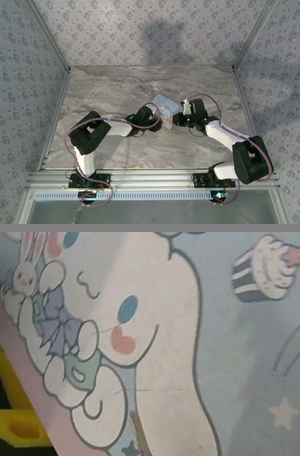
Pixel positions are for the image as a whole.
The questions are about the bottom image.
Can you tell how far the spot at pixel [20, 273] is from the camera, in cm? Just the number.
15.1
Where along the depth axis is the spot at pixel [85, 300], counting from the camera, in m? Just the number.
0.130
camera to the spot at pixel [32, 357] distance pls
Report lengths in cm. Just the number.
14.1
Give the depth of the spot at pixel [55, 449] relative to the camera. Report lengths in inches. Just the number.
5.1
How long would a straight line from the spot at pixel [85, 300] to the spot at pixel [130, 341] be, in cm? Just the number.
2.1
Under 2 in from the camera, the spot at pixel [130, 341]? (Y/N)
N
